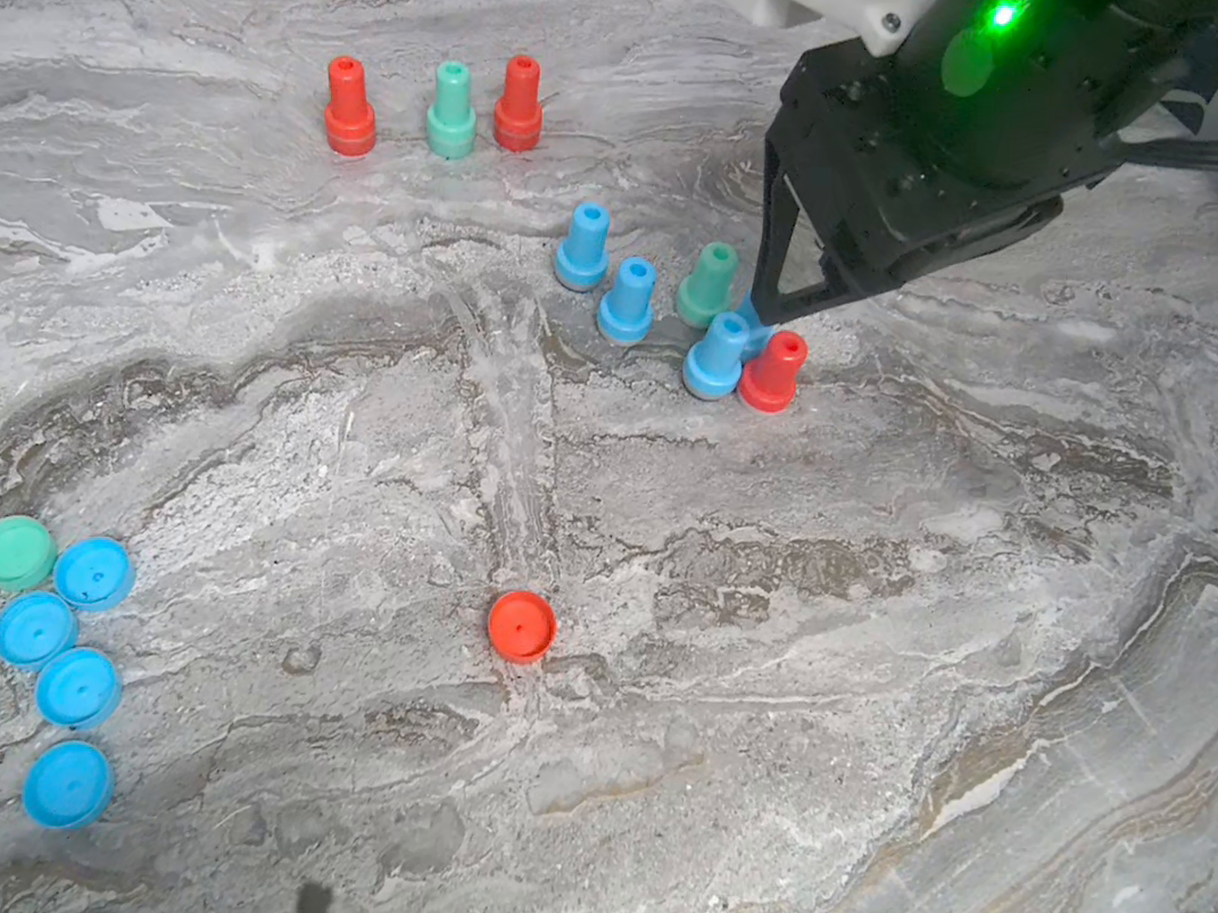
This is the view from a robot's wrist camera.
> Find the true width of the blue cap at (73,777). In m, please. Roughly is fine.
0.03
